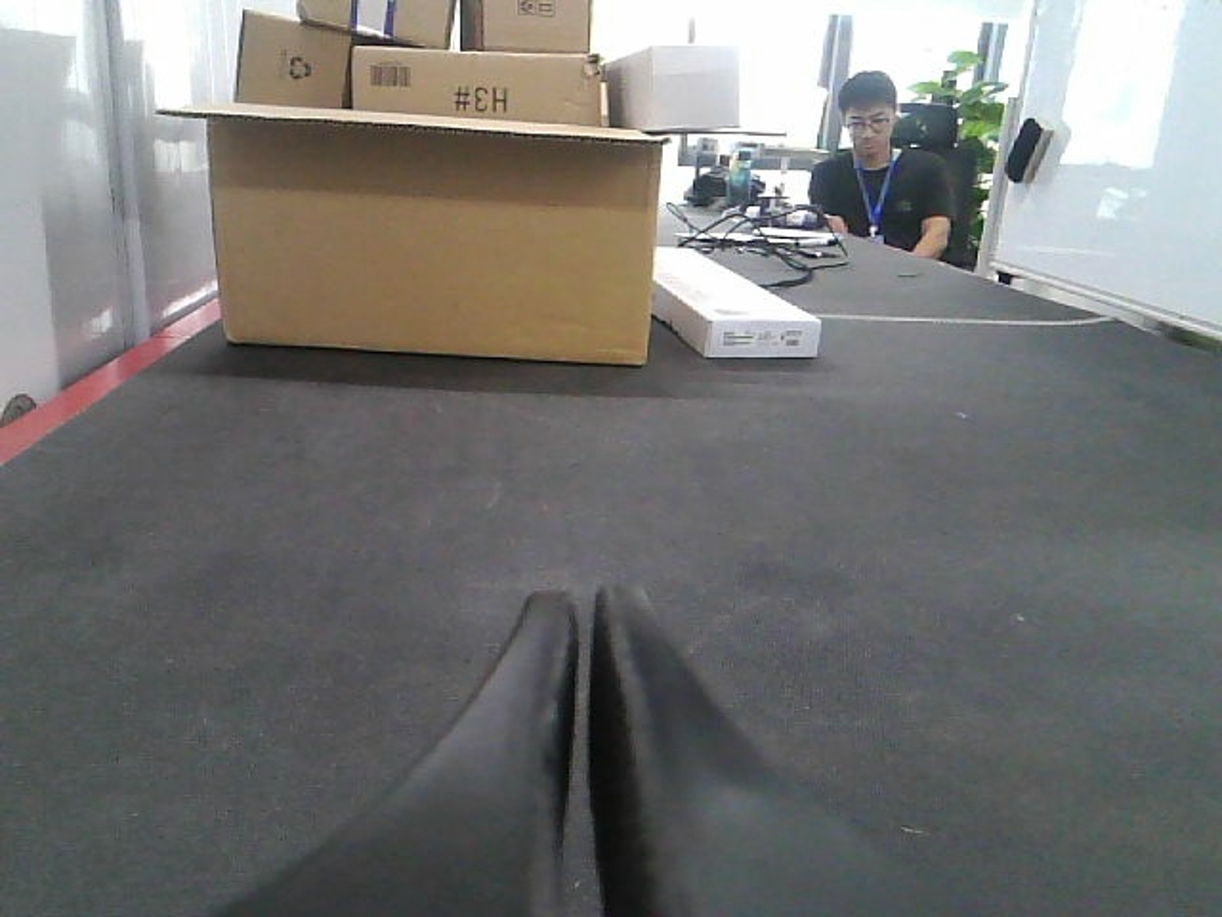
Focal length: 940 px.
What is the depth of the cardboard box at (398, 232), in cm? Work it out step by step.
Actual span ≈ 44.8 cm
Opposite edges: (214, 221), (652, 248)
Apparent span = sqrt((652 - 214)^2 + (248 - 221)^2) = 439 px
Distance from the camera = focal length * actual span / apparent span = 940 * 44.8 / 439 = 95.9 cm
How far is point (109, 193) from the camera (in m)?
1.00
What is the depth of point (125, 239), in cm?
103.9
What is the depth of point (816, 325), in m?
1.10
